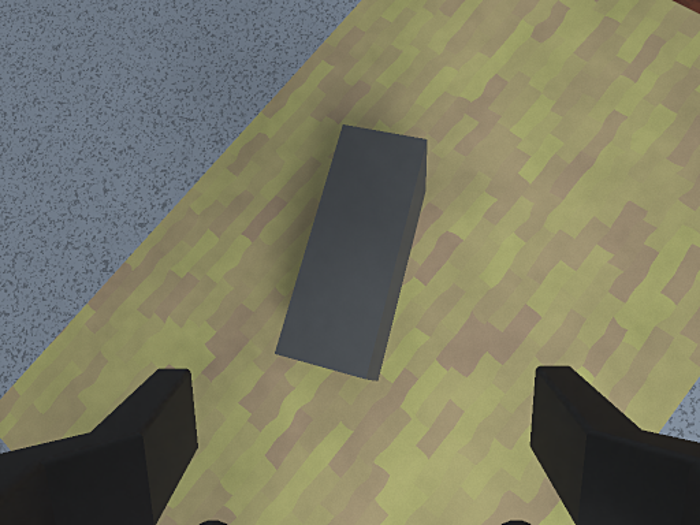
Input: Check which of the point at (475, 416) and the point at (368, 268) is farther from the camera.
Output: the point at (475, 416)
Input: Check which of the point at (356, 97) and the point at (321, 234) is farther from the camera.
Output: the point at (356, 97)
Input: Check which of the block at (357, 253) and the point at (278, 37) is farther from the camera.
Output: the point at (278, 37)
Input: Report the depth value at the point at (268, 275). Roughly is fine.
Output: 36 centimetres
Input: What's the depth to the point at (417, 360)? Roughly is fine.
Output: 33 centimetres
